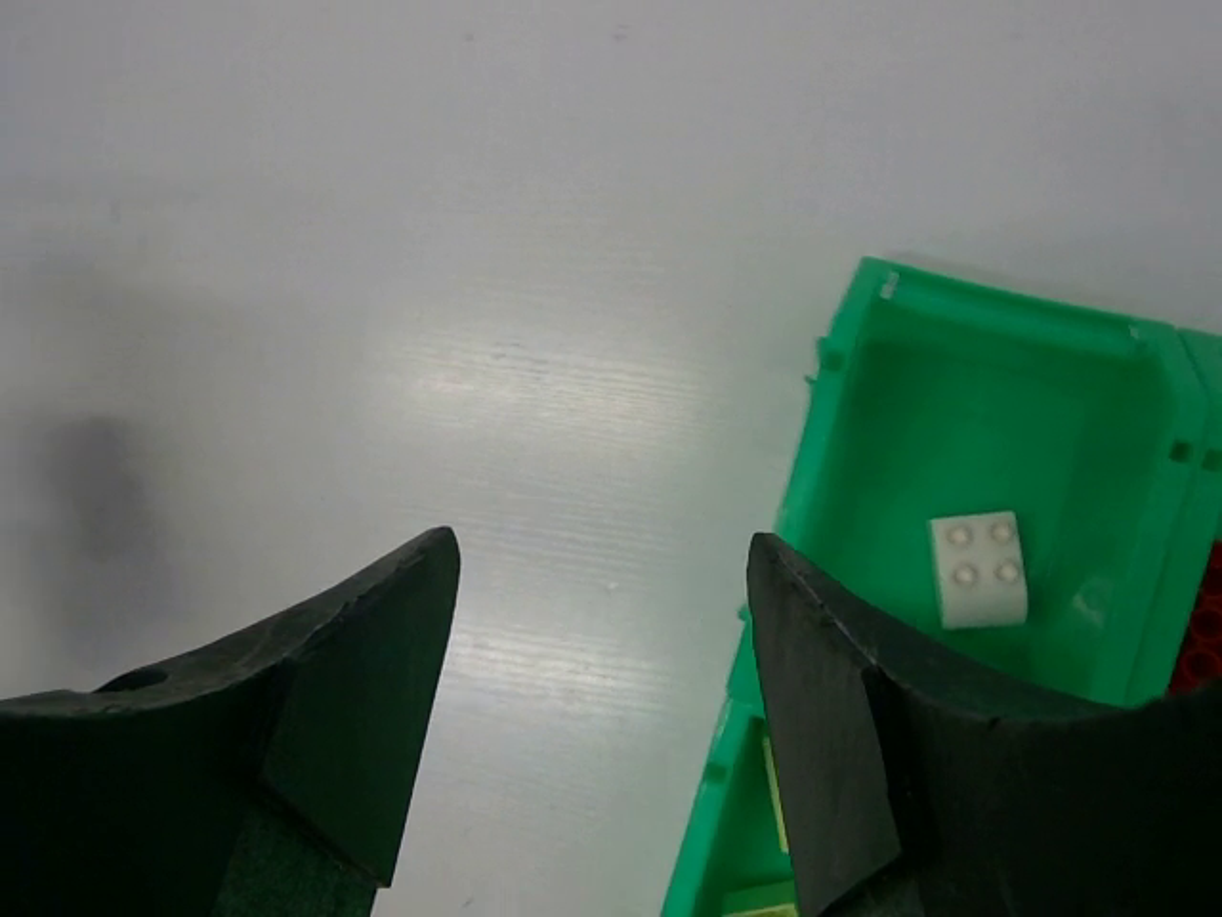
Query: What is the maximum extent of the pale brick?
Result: approximately 4.5 centimeters
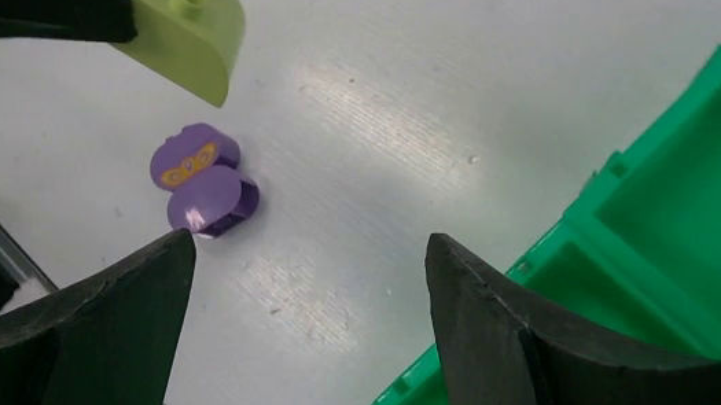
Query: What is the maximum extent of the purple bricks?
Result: approximately 6.6 centimeters
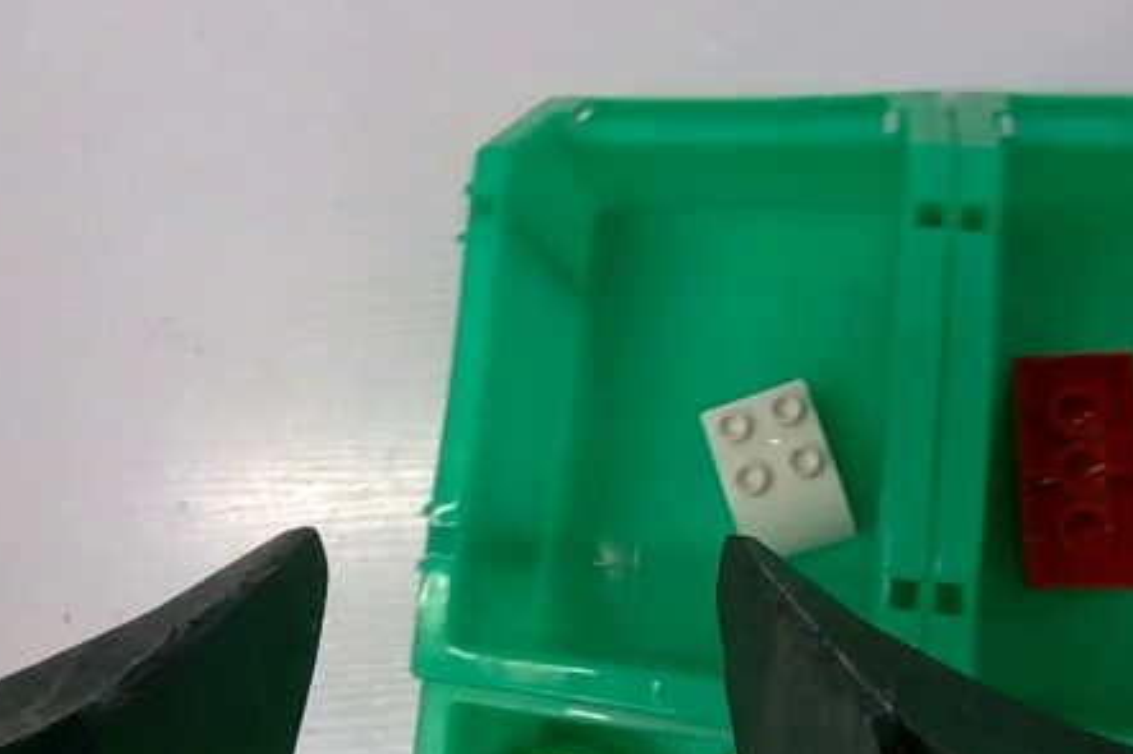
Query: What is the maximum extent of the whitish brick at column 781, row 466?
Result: approximately 4.7 centimeters
